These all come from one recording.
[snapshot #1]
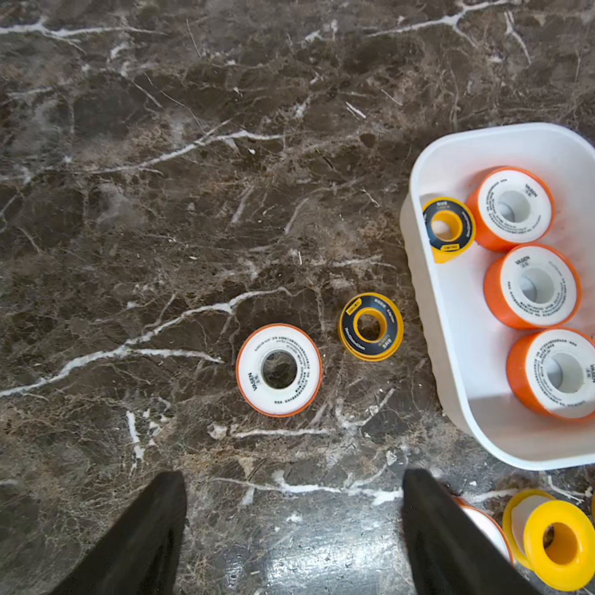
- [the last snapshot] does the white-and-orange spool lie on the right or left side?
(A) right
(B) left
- (A) right
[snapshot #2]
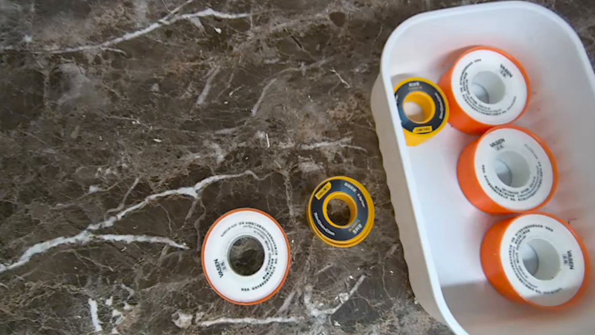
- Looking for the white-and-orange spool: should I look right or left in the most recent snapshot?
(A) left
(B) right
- (B) right
